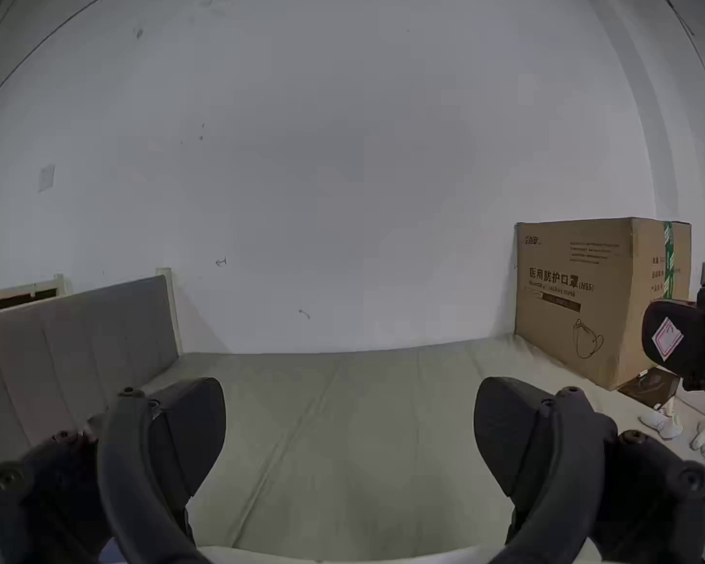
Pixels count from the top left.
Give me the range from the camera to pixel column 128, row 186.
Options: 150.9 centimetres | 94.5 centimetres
94.5 centimetres
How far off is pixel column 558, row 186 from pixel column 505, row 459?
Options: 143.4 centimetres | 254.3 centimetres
143.4 centimetres
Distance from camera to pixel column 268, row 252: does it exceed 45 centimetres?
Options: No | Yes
Yes
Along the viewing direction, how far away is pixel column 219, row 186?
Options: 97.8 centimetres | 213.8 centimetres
97.8 centimetres
